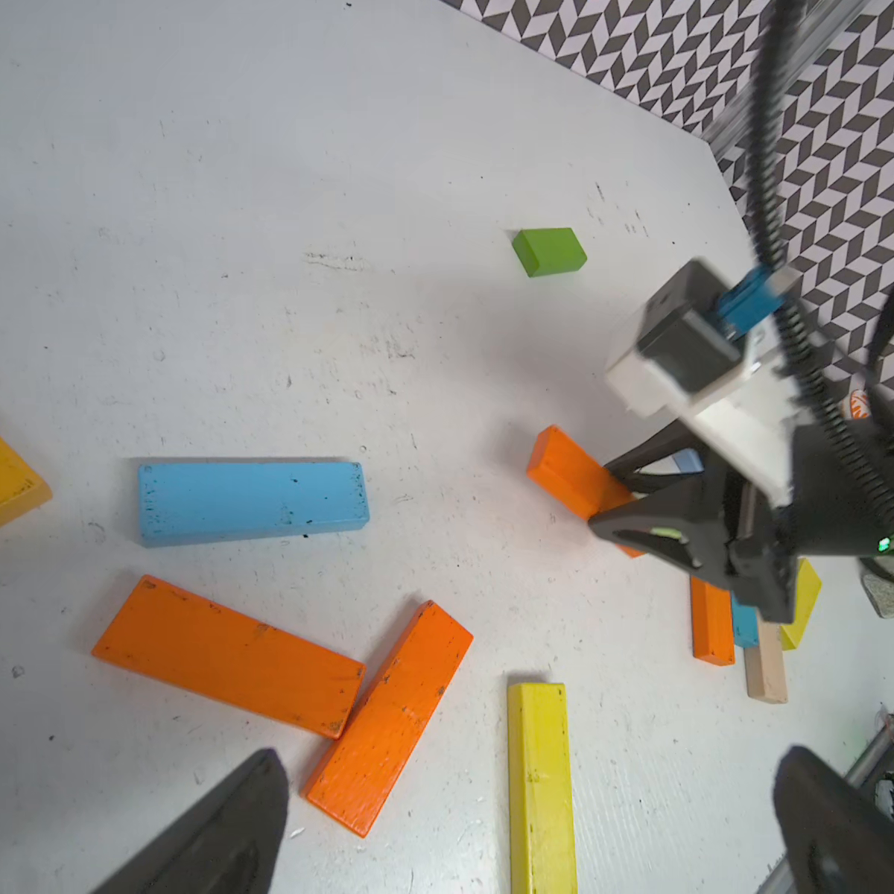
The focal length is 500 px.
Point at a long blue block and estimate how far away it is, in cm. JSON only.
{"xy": [200, 501], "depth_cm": 20.4}
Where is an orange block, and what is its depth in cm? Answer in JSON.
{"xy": [354, 777], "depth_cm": 20.4}
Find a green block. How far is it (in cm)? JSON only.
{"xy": [548, 249], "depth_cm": 39.8}
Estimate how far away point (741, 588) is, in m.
0.238
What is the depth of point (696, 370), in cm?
18.7
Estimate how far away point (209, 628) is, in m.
0.193
